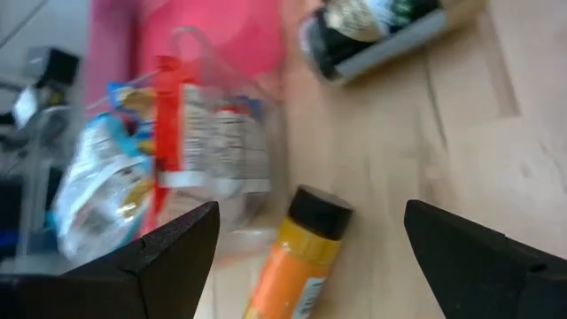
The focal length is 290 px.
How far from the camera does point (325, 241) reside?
0.192m

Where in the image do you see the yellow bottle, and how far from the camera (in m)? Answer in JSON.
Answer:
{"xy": [297, 267], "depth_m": 0.193}

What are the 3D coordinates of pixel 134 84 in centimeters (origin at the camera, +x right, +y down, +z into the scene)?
(-14.0, -7.2, 26.3)

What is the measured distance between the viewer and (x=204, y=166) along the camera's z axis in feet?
0.547

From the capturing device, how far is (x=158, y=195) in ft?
0.530

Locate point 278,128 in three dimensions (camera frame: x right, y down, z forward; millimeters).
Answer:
(-7, -30, 254)

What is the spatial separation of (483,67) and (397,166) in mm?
88

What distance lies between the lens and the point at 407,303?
19.9 centimetres

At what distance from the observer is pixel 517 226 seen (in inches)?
6.83

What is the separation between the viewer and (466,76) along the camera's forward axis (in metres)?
0.200

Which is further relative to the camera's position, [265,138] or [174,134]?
[265,138]

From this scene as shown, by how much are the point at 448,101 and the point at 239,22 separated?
23.6 centimetres

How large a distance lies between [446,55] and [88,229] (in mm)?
321

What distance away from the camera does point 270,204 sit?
267mm

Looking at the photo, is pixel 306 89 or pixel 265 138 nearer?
pixel 265 138

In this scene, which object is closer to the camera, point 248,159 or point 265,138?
point 248,159

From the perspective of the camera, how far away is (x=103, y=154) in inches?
9.43

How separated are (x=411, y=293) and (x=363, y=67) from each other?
16.3cm
